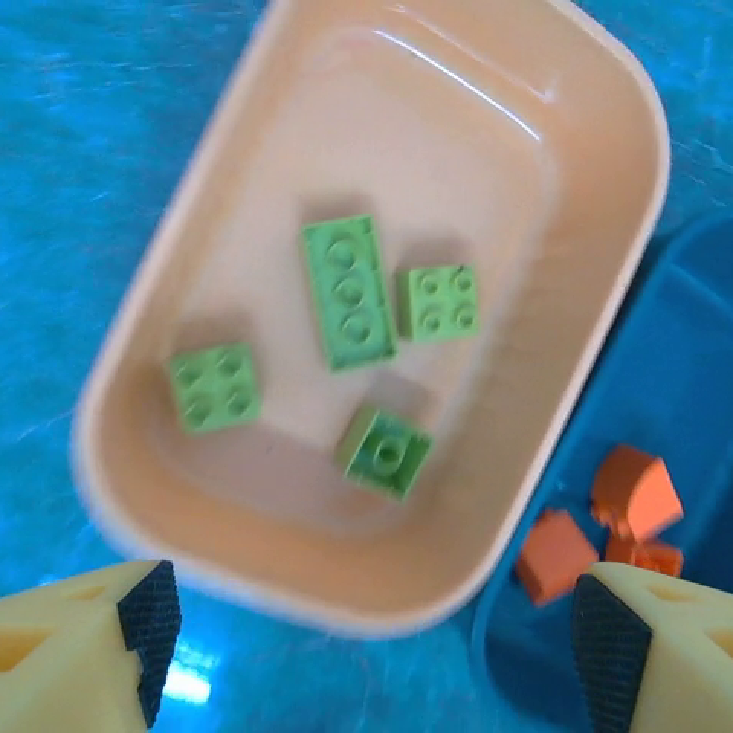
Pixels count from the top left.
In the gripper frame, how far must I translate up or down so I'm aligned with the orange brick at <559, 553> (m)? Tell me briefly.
Go 0.136 m down.
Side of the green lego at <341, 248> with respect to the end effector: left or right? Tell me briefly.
Left!
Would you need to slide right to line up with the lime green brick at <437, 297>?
yes
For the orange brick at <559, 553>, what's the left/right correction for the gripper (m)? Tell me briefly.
Maybe 0.090 m to the right.
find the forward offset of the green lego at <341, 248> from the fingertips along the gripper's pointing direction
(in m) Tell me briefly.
0.185 m or so.
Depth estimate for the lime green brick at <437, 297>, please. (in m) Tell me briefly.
Somewhere near 0.263 m.
